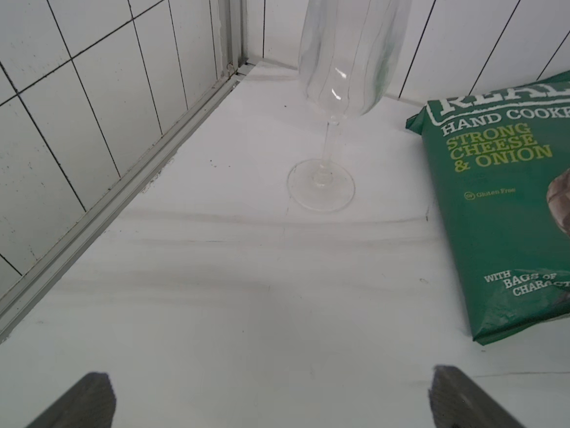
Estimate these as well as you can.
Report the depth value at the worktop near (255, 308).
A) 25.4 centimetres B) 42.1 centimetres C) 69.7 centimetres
A)
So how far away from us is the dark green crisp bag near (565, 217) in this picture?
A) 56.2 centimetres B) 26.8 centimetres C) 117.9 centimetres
B)
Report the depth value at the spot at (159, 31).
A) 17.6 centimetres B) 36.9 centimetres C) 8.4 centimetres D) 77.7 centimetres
B)
